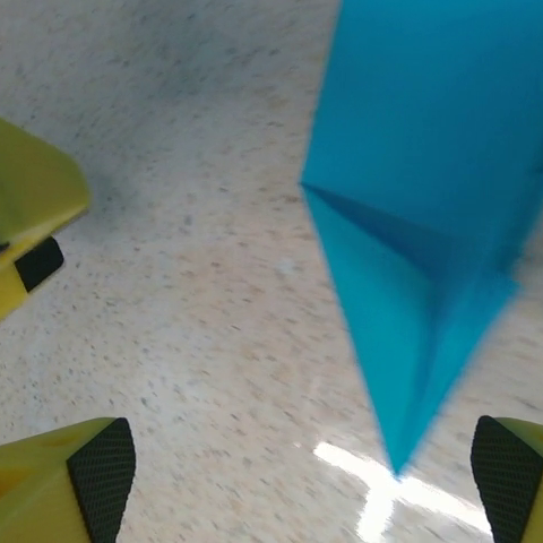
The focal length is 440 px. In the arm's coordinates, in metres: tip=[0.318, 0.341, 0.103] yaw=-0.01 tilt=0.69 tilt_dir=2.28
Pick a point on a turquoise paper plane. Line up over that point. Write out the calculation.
Turquoise paper plane: at (434, 163)
Spot straight below the gripper: (413, 373)
Offset right in the picture: about 0.010 m
Offset up in the picture: about 0.081 m
Picture right, in the arm's axes = (cos(yaw), sin(yaw)) = (cos(-0.01), sin(-0.01)) = (1.000, -0.010)
Picture up, in the arm's axes = (-sin(yaw), cos(yaw)) = (0.010, 1.000)
Move = offset right * picture right + offset up * picture up = 0.010 * (1.000, -0.010) + 0.081 * (0.010, 1.000) = (0.011, 0.081) m
New position = tip + move = (0.318, 0.341) + (0.011, 0.081) = (0.329, 0.422) m
Distance to move = sqrt(0.011^2 + 0.081^2) = 0.082 m
Already lined up (within 0.02 m)? 0.082 >= 0.02, so no
